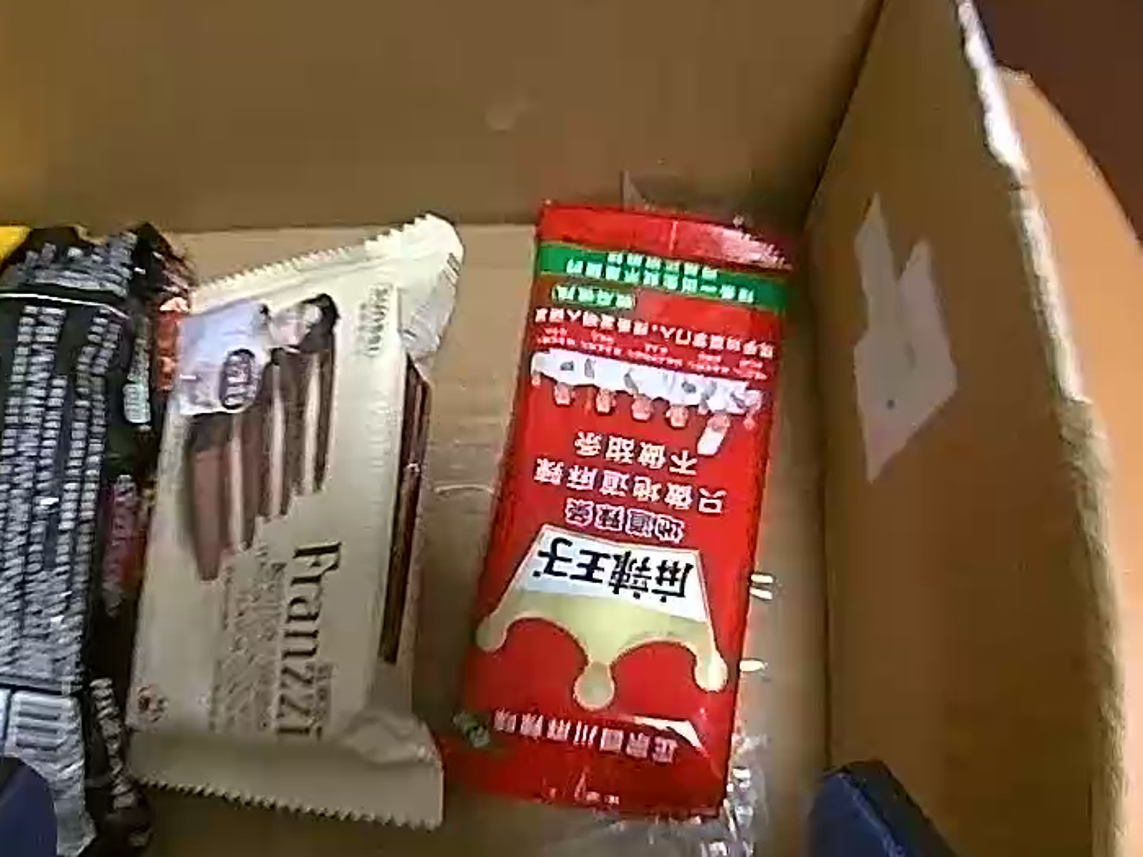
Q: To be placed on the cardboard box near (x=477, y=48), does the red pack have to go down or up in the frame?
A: Up.
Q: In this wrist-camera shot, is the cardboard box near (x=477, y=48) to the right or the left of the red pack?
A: Left.
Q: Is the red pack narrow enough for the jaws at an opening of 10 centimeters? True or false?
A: True.
